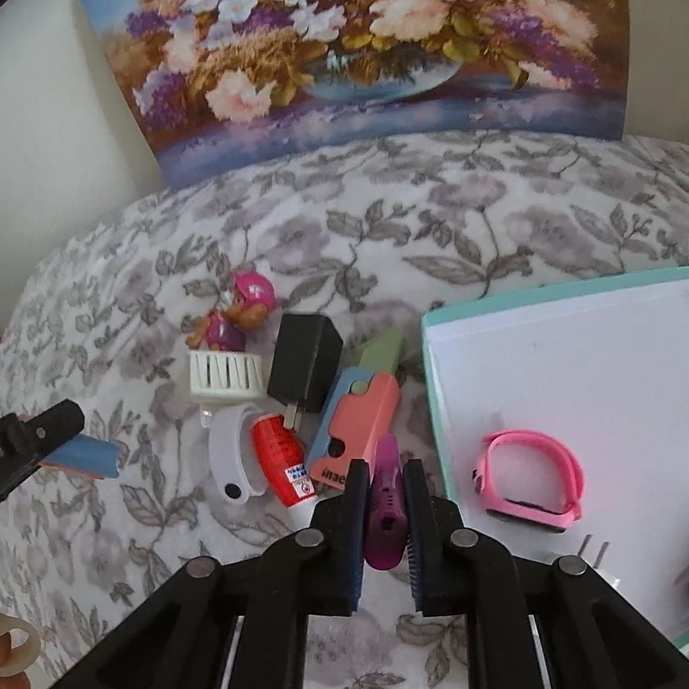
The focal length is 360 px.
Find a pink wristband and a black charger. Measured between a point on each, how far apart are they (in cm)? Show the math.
Pink wristband: at (533, 485), depth ≈ 17.9 cm
Black charger: at (304, 362), depth ≈ 19.6 cm
Gap in the image plane ≈ 14.6 cm
Depth gap = 19.6 − 17.9 = 1.7 cm
Straight-line distance = √(gap in the image plane² + depth gap²) = √(14.6² + 1.7²) = 14.7 cm
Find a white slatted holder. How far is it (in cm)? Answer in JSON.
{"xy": [227, 376], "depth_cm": 20.5}
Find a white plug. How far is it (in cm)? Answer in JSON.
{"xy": [598, 559], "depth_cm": 15.3}
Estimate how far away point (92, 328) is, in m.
0.318
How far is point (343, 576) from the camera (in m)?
0.068
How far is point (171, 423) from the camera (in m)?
0.242
